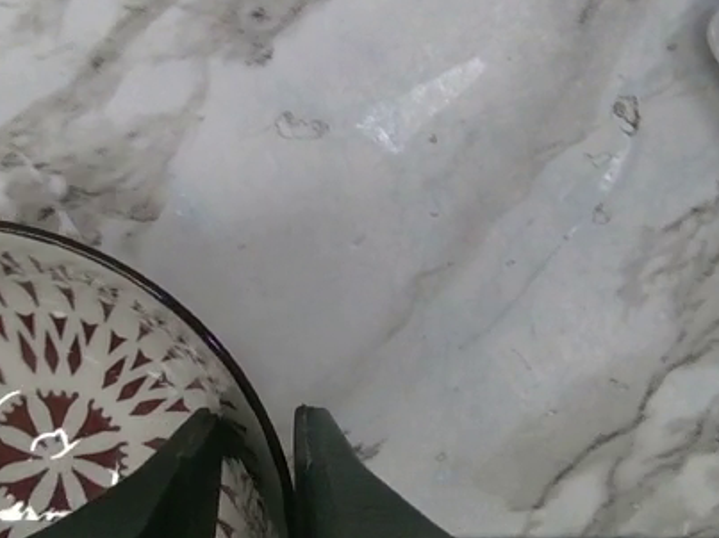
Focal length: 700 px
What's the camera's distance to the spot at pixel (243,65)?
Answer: Approx. 16.9 cm
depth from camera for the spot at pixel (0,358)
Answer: Approx. 15.2 cm
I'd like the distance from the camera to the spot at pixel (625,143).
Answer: Approx. 18.0 cm
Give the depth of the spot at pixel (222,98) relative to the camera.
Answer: Approx. 16.9 cm
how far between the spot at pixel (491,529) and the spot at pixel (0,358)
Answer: Approx. 13.2 cm
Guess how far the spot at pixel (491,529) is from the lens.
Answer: Approx. 18.5 cm
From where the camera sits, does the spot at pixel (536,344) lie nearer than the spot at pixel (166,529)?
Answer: No
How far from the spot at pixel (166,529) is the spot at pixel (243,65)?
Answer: Approx. 11.8 cm
